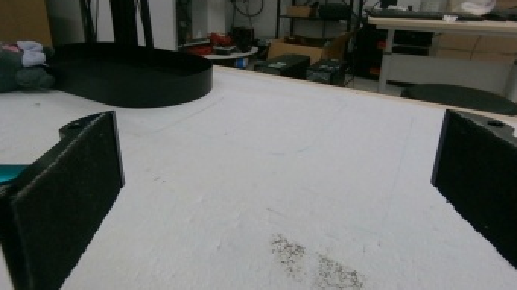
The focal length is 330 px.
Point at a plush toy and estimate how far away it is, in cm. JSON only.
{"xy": [8, 69], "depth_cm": 38.7}
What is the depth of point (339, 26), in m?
2.90
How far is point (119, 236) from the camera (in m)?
0.18
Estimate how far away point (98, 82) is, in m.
0.36
